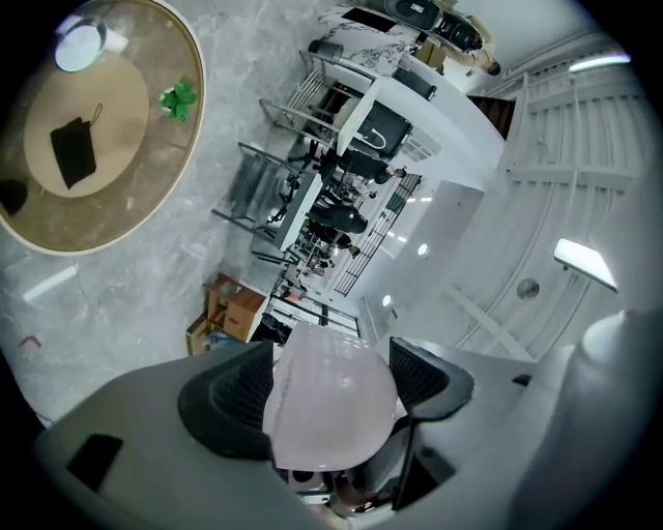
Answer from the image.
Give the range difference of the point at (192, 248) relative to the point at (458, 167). -4.0 feet.
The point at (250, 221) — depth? 5.4 feet.
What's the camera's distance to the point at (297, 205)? 4.0 feet.
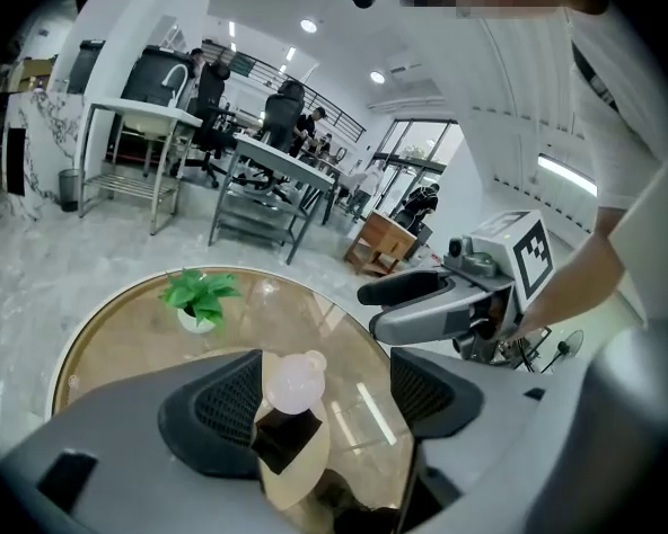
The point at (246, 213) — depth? 4.7 feet.
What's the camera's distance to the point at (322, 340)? 1.6 feet.
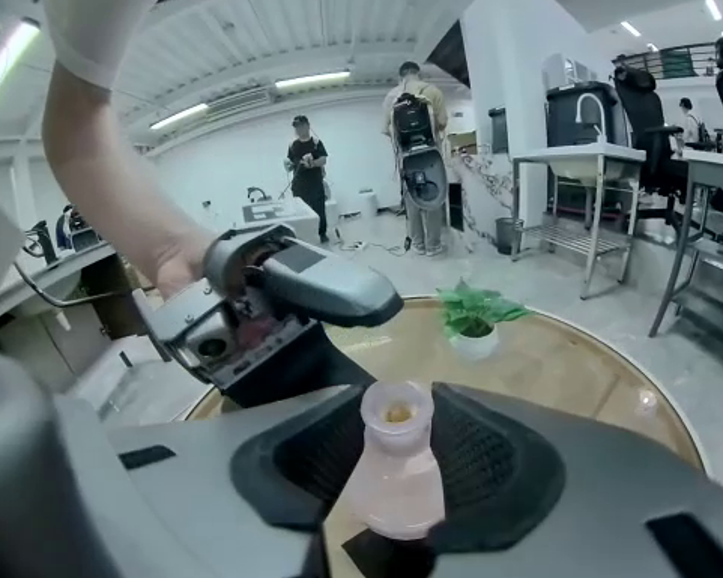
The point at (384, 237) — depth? 9.2 feet.
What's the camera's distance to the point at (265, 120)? 13.0 feet.
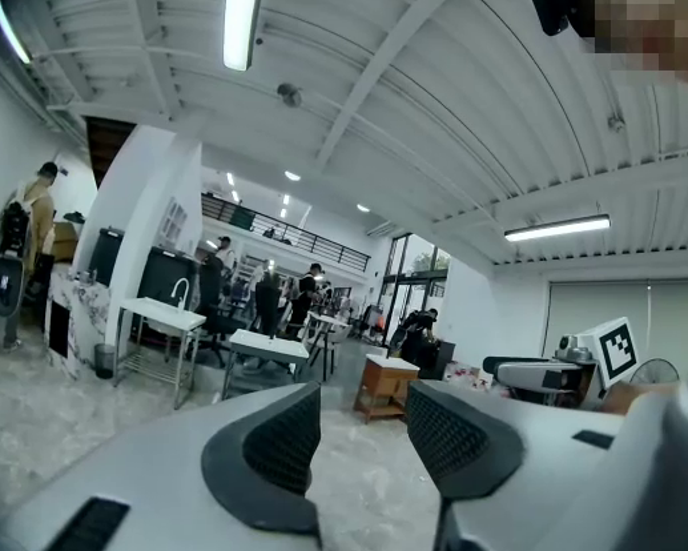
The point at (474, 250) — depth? 11.3 feet.
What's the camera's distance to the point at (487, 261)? 11.9 feet.
